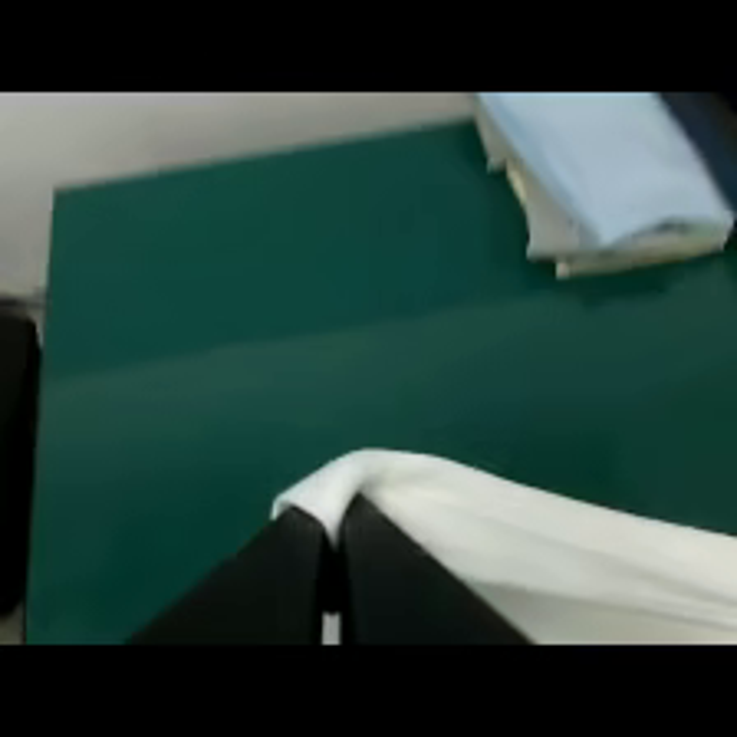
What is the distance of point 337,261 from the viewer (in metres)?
0.842

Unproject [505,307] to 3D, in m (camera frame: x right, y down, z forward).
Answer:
(0.160, -0.073, 0.783)

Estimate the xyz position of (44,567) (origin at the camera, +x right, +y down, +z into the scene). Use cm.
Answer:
(-25.4, 15.9, 67.2)

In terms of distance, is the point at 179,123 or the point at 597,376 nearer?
the point at 597,376

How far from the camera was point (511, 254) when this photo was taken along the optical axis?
82.1 cm

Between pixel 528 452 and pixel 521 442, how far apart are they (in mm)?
11

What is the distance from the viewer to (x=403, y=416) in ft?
2.351

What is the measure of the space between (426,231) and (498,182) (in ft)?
0.356

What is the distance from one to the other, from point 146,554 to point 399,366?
286 mm

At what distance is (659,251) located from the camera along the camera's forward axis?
0.780 m

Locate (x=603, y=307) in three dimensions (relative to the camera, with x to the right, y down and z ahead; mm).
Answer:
(254, -72, 770)

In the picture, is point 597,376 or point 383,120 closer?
point 597,376

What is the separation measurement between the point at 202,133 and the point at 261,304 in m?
0.356

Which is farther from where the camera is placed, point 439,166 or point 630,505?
point 439,166

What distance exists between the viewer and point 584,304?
2.544 ft

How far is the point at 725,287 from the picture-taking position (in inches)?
30.30

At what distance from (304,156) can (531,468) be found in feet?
1.573

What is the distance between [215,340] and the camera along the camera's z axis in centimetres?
79.8

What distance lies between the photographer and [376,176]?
908mm

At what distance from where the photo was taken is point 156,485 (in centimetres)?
70.7

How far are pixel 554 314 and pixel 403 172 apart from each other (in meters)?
0.260
